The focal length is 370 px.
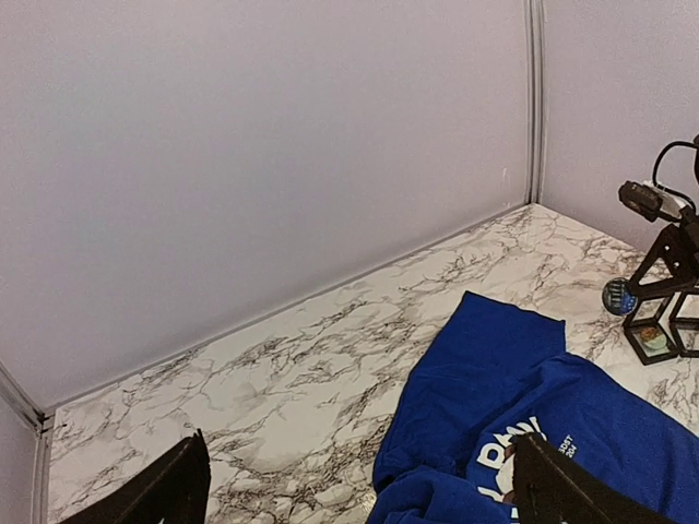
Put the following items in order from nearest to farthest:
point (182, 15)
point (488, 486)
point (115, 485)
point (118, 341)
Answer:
1. point (488, 486)
2. point (115, 485)
3. point (182, 15)
4. point (118, 341)

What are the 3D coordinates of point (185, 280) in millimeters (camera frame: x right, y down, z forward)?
(-270, 17, 536)

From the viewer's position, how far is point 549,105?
0.724 m

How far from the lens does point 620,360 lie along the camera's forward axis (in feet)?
1.337

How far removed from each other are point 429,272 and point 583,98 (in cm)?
52.0

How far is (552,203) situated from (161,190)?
86.2 cm

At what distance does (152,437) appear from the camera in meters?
0.412

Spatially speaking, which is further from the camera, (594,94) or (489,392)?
(594,94)

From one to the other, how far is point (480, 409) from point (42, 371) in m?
0.682

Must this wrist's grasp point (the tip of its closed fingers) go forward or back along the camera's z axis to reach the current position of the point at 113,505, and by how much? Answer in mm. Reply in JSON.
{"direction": "back", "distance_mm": 39}

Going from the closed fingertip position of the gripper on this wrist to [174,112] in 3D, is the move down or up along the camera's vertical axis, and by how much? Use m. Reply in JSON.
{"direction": "up", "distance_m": 0.266}

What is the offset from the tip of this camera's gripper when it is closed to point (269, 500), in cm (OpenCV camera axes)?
(-9.5, 19.5, 24.2)

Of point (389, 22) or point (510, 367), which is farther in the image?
point (389, 22)

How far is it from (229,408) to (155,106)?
0.419 meters

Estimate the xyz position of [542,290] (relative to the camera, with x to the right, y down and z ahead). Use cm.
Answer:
(30.7, 3.6, 55.8)

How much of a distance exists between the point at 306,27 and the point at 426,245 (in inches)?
18.27

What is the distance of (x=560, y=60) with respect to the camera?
2.103ft

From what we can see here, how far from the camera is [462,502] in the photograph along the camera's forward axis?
207 millimetres

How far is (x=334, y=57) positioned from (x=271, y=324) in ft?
1.437

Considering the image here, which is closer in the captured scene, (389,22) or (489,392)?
(489,392)

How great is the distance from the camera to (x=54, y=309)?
435 mm

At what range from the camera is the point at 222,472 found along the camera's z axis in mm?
367

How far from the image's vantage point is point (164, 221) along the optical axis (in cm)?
48.4

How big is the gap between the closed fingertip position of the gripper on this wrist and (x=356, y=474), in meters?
0.310

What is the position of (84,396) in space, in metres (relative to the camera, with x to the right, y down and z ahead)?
(-0.457, 0.214, 0.476)

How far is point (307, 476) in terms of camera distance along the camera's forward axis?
357 millimetres

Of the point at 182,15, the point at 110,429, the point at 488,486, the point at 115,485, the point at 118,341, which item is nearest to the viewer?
the point at 488,486
